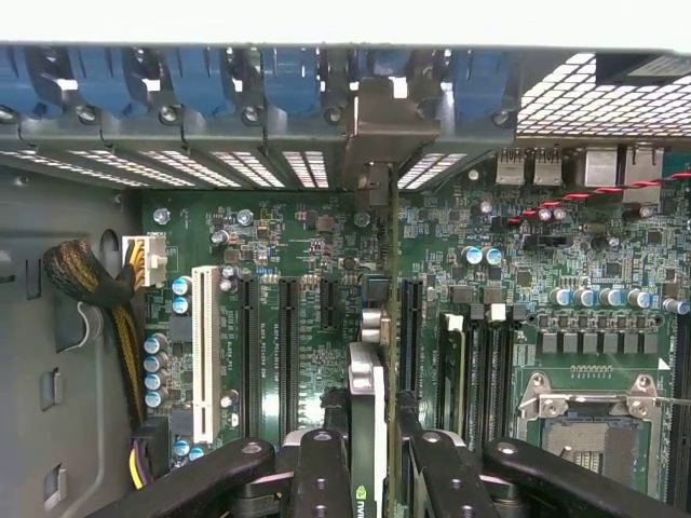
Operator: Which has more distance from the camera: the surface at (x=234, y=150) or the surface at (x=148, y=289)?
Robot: The surface at (x=148, y=289)
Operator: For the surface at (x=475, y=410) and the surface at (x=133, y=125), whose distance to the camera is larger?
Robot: The surface at (x=475, y=410)
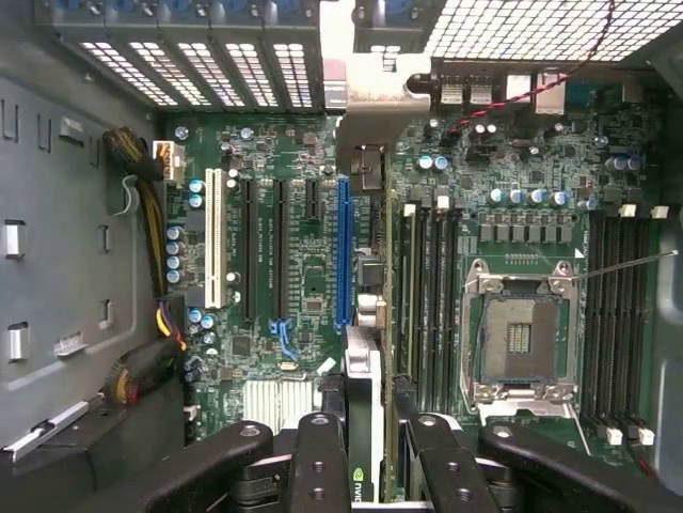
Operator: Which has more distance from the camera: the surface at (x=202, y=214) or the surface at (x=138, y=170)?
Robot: The surface at (x=202, y=214)
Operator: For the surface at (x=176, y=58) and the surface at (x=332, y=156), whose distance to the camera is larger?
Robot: The surface at (x=332, y=156)
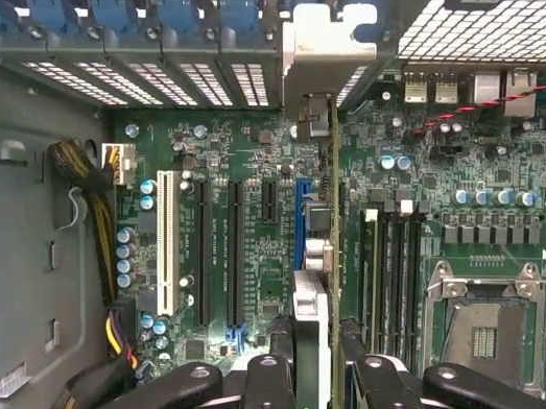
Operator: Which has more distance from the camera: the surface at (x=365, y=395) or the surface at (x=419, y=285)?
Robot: The surface at (x=419, y=285)
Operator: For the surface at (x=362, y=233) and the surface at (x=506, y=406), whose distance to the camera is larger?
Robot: The surface at (x=362, y=233)
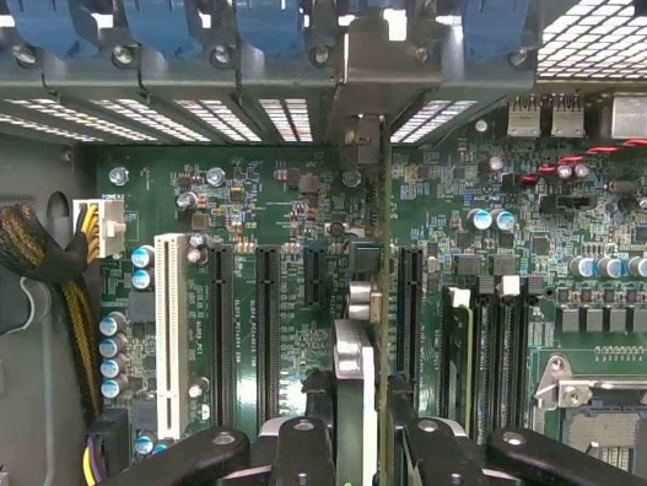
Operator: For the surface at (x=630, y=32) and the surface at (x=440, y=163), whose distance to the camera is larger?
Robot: The surface at (x=440, y=163)
